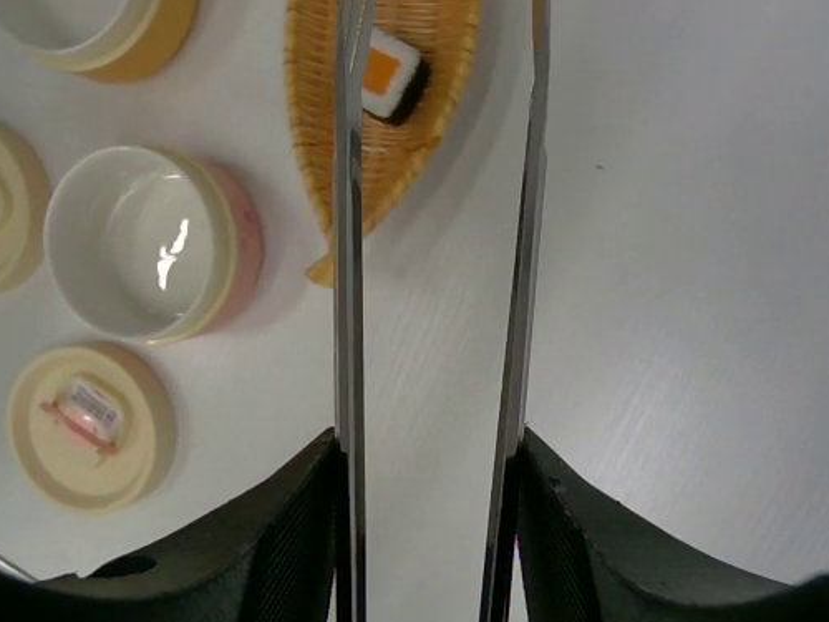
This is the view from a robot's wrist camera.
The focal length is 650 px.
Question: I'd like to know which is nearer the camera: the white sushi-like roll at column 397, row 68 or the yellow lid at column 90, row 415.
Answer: white sushi-like roll

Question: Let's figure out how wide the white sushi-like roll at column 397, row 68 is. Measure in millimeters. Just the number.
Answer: 34

